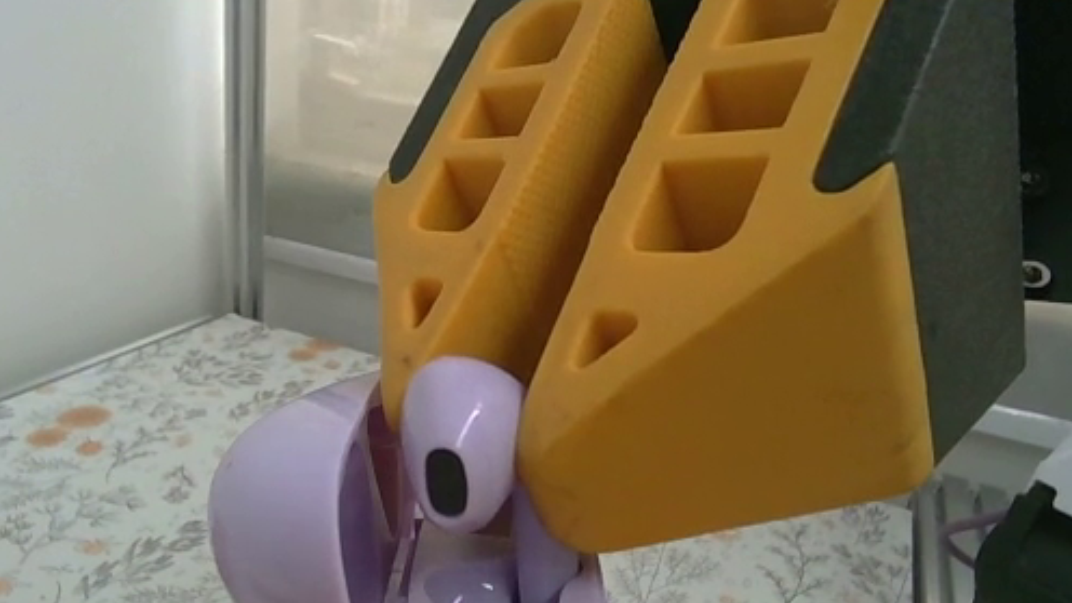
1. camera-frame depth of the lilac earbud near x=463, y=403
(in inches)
Looks like 3 in.
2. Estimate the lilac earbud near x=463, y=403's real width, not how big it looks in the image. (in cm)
Maybe 1 cm.
